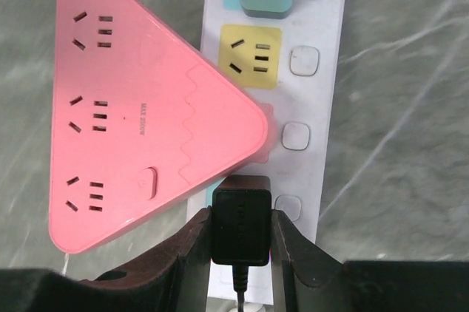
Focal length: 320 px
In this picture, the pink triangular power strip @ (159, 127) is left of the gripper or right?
Left.

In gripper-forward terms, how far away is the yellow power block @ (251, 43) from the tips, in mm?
Approximately 89 millimetres.

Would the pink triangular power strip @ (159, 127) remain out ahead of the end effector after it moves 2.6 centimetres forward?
Yes.

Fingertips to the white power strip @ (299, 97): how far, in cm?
Approximately 7.5 centimetres.

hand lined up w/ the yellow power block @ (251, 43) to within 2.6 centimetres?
No.

